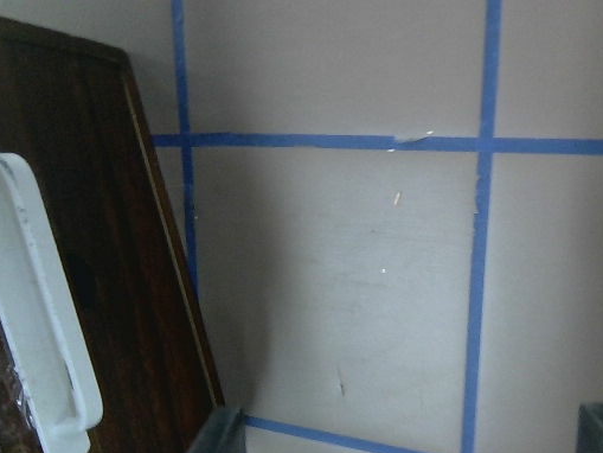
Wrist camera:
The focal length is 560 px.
Where does the white handle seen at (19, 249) sit relative to the end effector, in its frame, along all three axes (cm)? -> 21 centimeters to the left, 3 centimeters up and 15 centimeters forward to reach the white handle.
